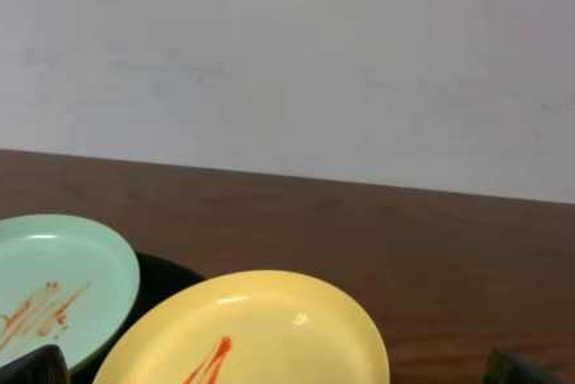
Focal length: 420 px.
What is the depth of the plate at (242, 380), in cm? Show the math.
True size ≈ 18.0 cm
Edge pixels: (101, 368), (388, 368)
Size in pixels = 388 - 101 = 287 px
Depth = focal length * true size / size in pixels = 420 * 18.0 / 287 = 26.3 cm
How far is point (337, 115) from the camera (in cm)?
57.8
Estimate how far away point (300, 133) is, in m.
0.60
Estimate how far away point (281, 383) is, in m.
0.26
